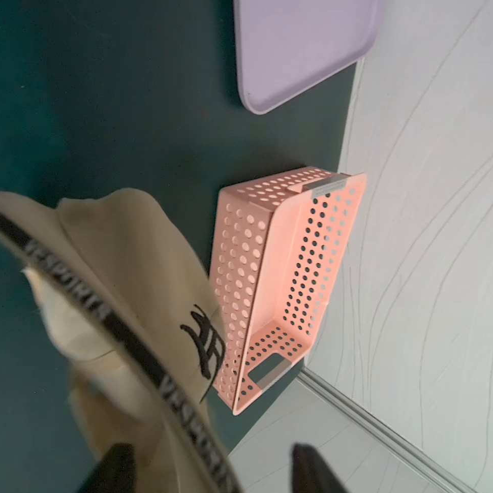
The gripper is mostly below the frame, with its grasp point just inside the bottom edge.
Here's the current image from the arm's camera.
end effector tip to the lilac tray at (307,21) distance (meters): 0.409
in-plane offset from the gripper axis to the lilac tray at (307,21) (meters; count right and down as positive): (0.100, -0.145)
